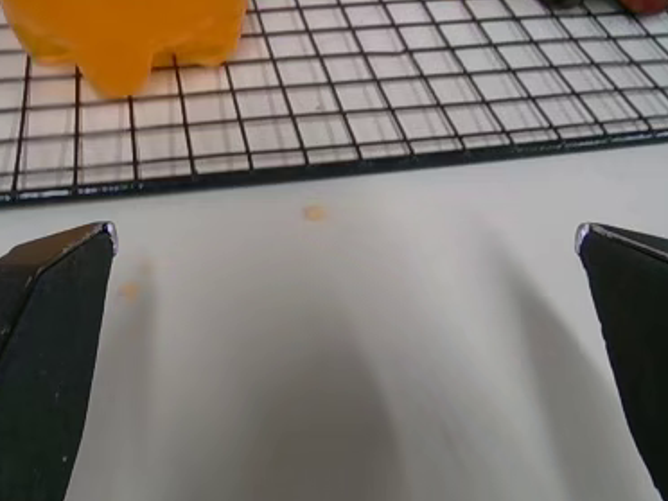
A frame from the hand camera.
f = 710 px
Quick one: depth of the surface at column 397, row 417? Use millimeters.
131 mm.
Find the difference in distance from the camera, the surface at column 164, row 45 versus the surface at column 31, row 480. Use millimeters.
96 mm.
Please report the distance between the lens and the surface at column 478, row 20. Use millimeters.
218 mm.
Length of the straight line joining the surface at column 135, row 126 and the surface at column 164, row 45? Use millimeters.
21 mm.
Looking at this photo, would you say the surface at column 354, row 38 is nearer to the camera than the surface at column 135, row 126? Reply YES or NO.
NO.
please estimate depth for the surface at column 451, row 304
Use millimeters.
149 mm.
